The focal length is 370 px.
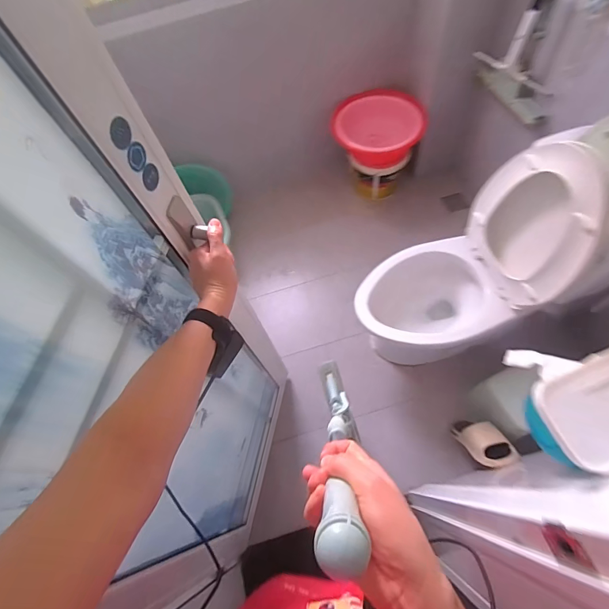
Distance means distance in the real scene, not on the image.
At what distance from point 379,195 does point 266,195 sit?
2.175 feet

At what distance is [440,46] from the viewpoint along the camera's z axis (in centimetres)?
126.8

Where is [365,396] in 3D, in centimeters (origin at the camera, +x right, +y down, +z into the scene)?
(23.9, 35.5, 149.0)

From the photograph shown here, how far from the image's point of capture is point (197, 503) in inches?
30.34

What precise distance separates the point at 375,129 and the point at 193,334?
4.386 feet

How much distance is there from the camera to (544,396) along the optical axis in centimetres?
55.2

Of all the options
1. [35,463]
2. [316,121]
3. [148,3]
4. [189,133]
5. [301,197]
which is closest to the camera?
[35,463]

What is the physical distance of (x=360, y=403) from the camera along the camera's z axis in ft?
4.901

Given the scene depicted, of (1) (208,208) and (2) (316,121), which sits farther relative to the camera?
(2) (316,121)

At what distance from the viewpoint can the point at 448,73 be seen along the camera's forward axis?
4.669 feet

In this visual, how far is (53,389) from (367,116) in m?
1.463

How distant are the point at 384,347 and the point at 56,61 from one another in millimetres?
1340

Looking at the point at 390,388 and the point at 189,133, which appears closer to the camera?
the point at 390,388

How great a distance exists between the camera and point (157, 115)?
1501 mm

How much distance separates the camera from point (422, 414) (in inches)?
55.68

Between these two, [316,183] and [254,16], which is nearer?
[254,16]

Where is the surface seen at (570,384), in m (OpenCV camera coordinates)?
(0.393, 0.115, 0.560)

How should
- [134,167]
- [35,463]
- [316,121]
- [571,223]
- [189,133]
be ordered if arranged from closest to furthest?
[35,463] → [134,167] → [571,223] → [189,133] → [316,121]

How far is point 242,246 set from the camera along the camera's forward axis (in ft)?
6.705

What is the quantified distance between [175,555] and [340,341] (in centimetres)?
97.6

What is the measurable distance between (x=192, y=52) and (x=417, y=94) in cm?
97.3

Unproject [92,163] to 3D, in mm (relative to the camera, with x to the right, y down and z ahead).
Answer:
(-216, -145, 367)

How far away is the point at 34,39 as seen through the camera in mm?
280
